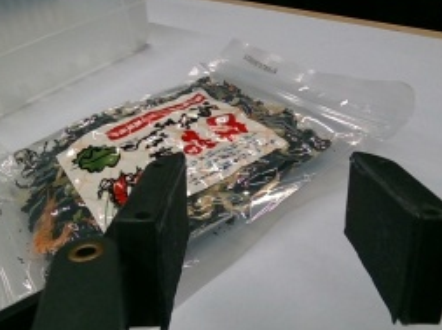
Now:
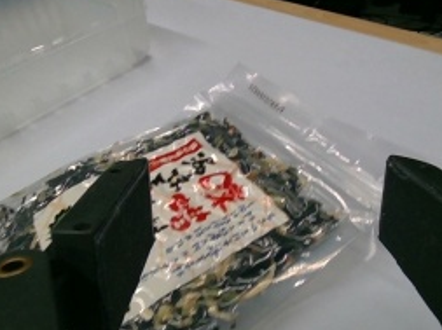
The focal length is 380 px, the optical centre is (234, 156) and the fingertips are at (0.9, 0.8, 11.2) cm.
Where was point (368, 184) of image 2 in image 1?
[356, 114]
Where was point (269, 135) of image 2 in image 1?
[265, 89]
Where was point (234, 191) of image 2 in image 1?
[238, 127]
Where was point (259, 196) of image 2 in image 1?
[260, 129]
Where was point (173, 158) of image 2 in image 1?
[181, 107]
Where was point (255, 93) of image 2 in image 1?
[250, 61]
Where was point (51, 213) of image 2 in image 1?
[73, 152]
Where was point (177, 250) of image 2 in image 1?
[192, 167]
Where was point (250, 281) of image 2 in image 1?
[258, 184]
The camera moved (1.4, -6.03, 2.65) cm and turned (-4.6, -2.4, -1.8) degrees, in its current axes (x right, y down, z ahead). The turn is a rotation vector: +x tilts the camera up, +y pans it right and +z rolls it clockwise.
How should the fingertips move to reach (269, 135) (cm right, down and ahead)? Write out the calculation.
Match in image 1: (265, 89)
Lens distortion: small
With the camera's turn undone = (265, 89) rotated by (4.6, 2.4, 1.8) degrees = (284, 58)
Disparity in y = 58 - 135 = -77 px
Pixels from centre = 58 - 156 = -98 px
Depth = (focal length · move down - pixels from centre · move ahead) / disparity = (380 · (-6.03) - (-98) · 2.65) / (-77) = (-2291.4 - (-259.7)) / (-77) = -2031.7 / (-77) = 26.4 cm
Right of the camera = (x - centre x) · depth / focal length = (269 - 234) · 26.4 / 380 = 2.4 cm
Down from the camera = (y - centre y) · depth / focal length = (135 - 156) · 26.4 / 380 = -1.5 cm
From the fingertips = (right, down, depth) - fingertips = (2.4, -1.5, 26.4) - (0.9, 0.8, 11.2) = (1.5, -2.3, 15.2) cm
If I closed now, would that point be between the fingertips? no
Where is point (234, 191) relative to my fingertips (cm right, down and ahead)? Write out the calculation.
Match in image 1: (238, 127)
Lens distortion: small
With the camera's turn undone = (238, 127) rotated by (4.6, 2.4, 1.8) degrees = (255, 96)
Disparity in y = 96 - 191 = -95 px
Pixels from centre = 96 - 156 = -60 px
Depth = (focal length · move down - pixels from centre · move ahead) / disparity = (380 · (-6.03) - (-60) · 2.65) / (-95) = (-2291.4 - (-159)) / (-95) = -2132.4 / (-95) = 22.4 cm
Right of the camera = (x - centre x) · depth / focal length = (234 - 234) · 22.4 / 380 = 0.0 cm
Down from the camera = (y - centre y) · depth / focal length = (191 - 156) · 22.4 / 380 = 2.1 cm
From the fingertips = (right, down, depth) - fingertips = (0.0, 2.1, 22.4) - (0.9, 0.8, 11.2) = (-0.9, 1.3, 11.2) cm
If I closed now, would that point be between the fingertips? no
